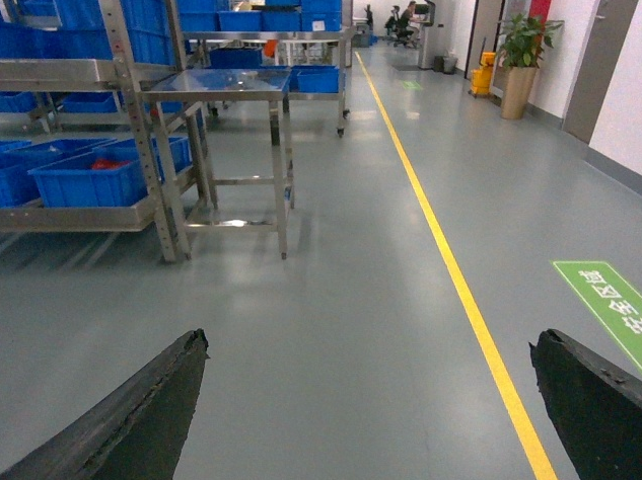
<question>Please verify whether the lens is less than 0.92 m from the green floor marking at <607, 302>. Return a boolean.</question>
<answer>false</answer>
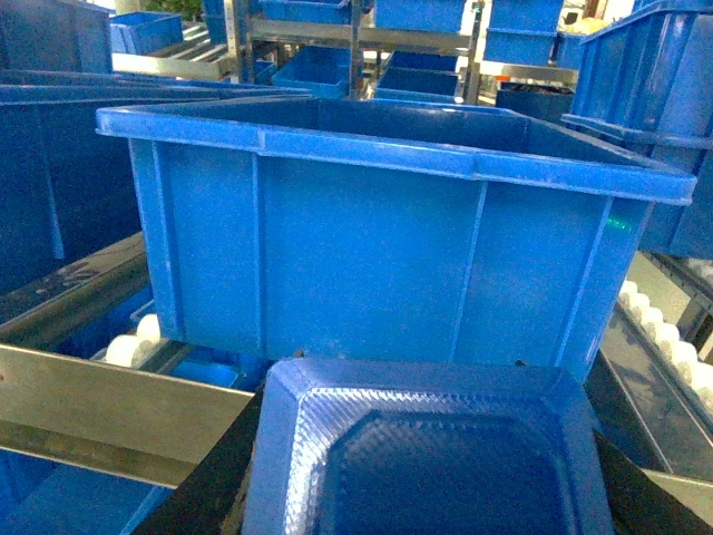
<question>Please verify whether the lens is less than 0.5 m from the large open blue bin at <379, 246>. Return a boolean.</question>
<answer>true</answer>
